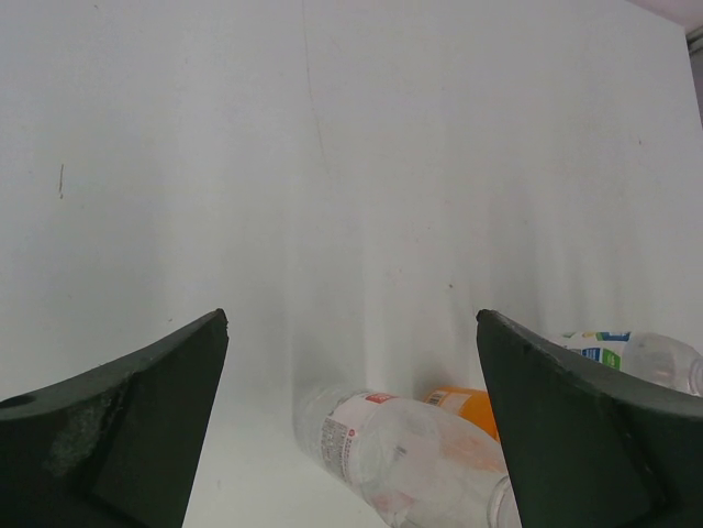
Query: Estimate the camera's range to the spot at pixel <269, 349>. Measure in cm. No need to be exact.
Result: 35 cm
Query: What is the depth value of the red-labelled bottle at <368, 440> (cm)? No need to be exact.
Result: 25 cm
Query: Tell me the distance from the viewpoint to the spot at pixel <215, 54>. Measure in cm. No need to be exact.
Result: 37 cm
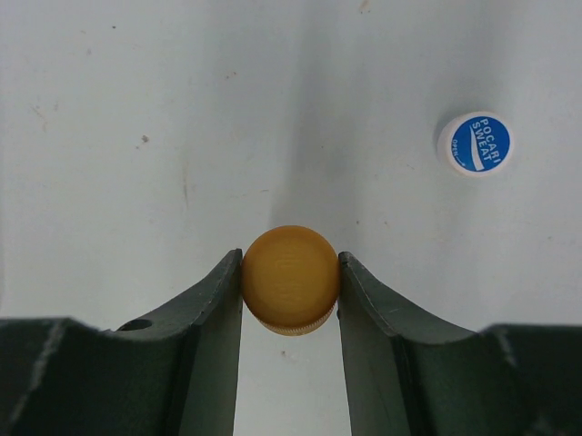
Query: Estimate the camera's range to the spot at pixel <429, 123>. Measure in cm. No need to be exact.
Result: 17 cm
Query: What is the depth value of the orange-brown cap at <291, 277> (cm)? No need to be exact.
Result: 13 cm
Query: Tell me the distance from the viewpoint to the blue-and-white cap at <474, 143>. Measure in cm. No need to be exact.
Result: 16 cm
